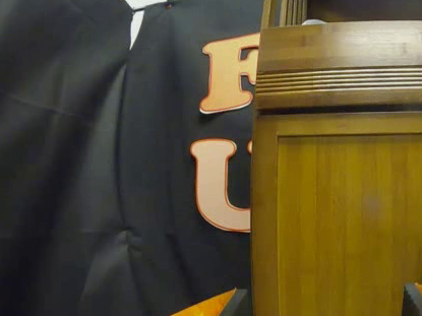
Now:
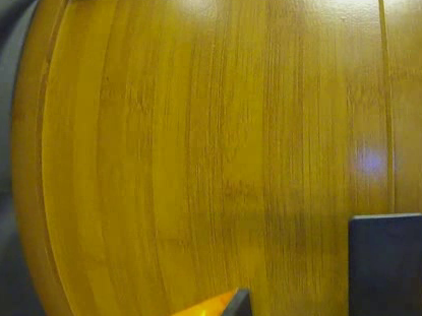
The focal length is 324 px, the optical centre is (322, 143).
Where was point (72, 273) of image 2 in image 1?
[288, 279]
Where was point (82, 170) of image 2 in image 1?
[307, 230]
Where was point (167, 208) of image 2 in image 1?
[353, 244]
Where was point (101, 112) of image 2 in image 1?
[318, 205]
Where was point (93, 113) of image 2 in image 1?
[313, 205]
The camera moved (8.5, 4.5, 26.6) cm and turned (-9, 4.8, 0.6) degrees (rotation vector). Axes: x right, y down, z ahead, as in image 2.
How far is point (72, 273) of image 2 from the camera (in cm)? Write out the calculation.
Same point in image 1: (288, 279)
Lens distortion: too large to triangulate
Depth by eye ≈ 14.8 cm
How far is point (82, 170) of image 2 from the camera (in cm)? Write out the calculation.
Same point in image 1: (307, 230)
Lens distortion: too large to triangulate
Depth by eye ≈ 15.0 cm
